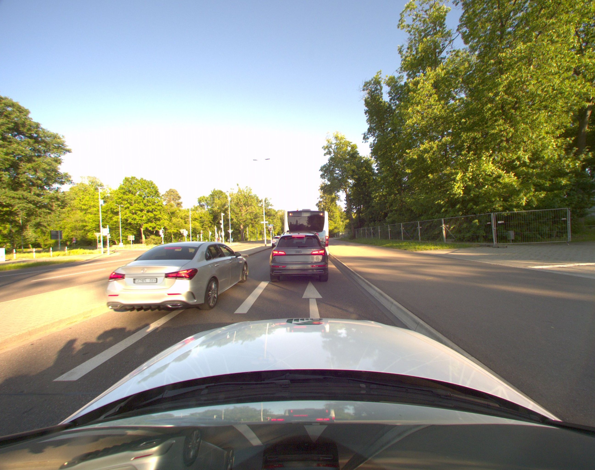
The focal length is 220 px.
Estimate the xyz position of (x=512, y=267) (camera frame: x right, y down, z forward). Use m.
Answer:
(6.54, 1.04, 6.91)

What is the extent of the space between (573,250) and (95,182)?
97.9 metres

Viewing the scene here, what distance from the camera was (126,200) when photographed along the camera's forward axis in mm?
65616

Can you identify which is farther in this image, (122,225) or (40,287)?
(122,225)

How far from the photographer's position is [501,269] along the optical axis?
6.69 meters

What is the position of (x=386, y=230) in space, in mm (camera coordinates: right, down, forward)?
(11204, -449, 29369)

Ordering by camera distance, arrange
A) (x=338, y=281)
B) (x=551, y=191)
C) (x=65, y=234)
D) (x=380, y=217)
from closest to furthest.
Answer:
(x=338, y=281), (x=551, y=191), (x=380, y=217), (x=65, y=234)

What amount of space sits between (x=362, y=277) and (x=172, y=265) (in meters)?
5.17

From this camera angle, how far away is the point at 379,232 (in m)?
33.7

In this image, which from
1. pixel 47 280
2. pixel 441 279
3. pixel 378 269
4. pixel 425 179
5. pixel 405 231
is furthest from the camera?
pixel 405 231

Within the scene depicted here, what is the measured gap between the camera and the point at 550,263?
7.28 meters

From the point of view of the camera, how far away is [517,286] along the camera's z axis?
489cm

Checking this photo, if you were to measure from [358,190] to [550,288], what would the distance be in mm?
38025

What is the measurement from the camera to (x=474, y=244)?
14.5 m

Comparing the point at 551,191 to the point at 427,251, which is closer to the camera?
the point at 427,251

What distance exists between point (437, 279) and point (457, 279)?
19.5 inches

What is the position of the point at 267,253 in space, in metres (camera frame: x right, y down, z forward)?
(-2.87, 1.67, 18.66)

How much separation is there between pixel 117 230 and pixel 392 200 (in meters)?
78.1

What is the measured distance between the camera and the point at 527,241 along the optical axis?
1456 centimetres

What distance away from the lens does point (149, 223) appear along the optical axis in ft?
229

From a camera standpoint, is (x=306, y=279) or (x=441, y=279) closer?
(x=441, y=279)

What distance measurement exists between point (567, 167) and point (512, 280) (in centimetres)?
1576

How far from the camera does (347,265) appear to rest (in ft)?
31.6
